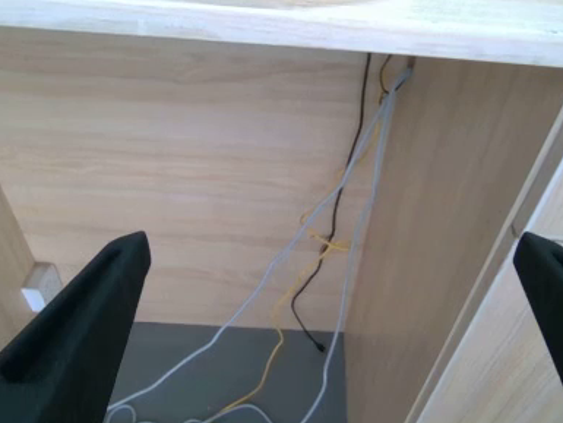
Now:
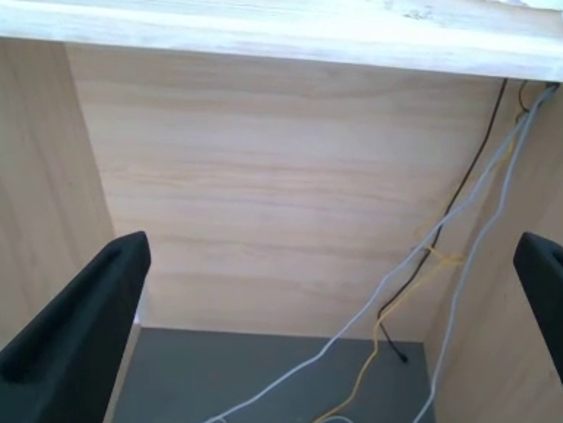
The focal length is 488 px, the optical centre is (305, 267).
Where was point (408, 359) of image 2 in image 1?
[325, 348]
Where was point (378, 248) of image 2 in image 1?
[278, 235]
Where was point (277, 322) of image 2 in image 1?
[195, 312]
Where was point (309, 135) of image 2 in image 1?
[186, 121]
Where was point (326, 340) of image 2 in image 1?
[246, 330]
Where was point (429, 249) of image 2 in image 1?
[323, 236]
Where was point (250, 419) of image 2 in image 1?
[156, 407]
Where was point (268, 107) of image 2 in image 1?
[140, 93]
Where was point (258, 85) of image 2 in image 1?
[125, 71]
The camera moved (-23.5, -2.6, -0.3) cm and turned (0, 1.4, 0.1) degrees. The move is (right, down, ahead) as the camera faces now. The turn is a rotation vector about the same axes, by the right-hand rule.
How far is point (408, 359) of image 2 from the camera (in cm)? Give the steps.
Match in image 1: (325, 348)
Lens distortion: small
With the camera's turn undone = (325, 348) rotated by (0, -1.4, -0.1) degrees = (313, 348)
Parallax in x = 313 − 408 = -95 px
Pixels from centre = 313 − 305 = 8 px
Depth = (focal length × move right − pixels from centre × move ahead) / parallax = (488 × (-23.5) − 8 × (-0.3)) / (-95) = (-11468 − (-2.4)) / (-95) = -11465.6 / (-95) = 120.7 cm
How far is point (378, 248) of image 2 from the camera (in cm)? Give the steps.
Match in image 1: (278, 235)
Lens distortion: small
With the camera's turn undone = (278, 235) rotated by (0, -1.4, -0.1) degrees = (266, 235)
Parallax in x = 266 − 378 = -112 px
Pixels from centre = 266 − 305 = -39 px
Depth = (focal length × move right − pixels from centre × move ahead) / parallax = (488 × (-23.5) − (-39) × (-0.3)) / (-112) = (-11468 − 11.7) / (-112) = -11479.7 / (-112) = 102.5 cm
